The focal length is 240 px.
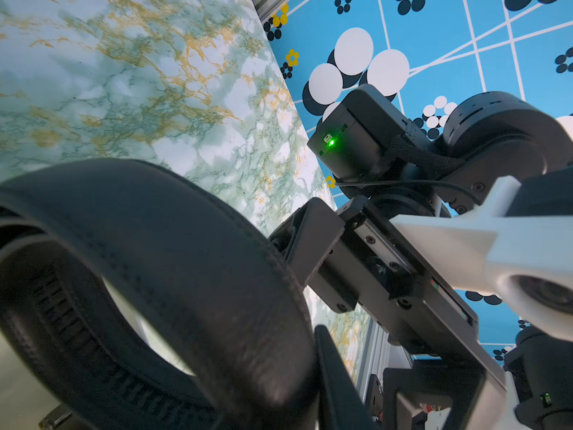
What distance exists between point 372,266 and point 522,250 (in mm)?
72

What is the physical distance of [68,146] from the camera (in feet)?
0.628

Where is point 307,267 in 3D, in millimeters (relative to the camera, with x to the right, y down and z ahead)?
(10, 22, 111)

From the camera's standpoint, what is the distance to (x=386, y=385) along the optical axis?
0.543 ft

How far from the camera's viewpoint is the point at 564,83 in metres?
0.352

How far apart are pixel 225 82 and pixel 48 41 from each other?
0.634 feet

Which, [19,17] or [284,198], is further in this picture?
[284,198]

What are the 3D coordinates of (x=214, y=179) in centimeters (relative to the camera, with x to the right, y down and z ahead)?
(-8.9, -4.3, 30.0)

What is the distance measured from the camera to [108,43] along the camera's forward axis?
22.7 centimetres

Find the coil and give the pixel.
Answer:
(157, 268)

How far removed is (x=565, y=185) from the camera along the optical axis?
0.255ft

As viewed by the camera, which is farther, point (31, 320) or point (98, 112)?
point (98, 112)

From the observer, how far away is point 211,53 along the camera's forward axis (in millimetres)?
335

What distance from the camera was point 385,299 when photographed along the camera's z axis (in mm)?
146

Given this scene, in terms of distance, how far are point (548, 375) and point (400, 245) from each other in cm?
26.2

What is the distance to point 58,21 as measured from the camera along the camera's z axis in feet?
0.651

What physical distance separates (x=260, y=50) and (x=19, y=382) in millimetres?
492

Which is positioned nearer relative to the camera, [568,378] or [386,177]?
[386,177]
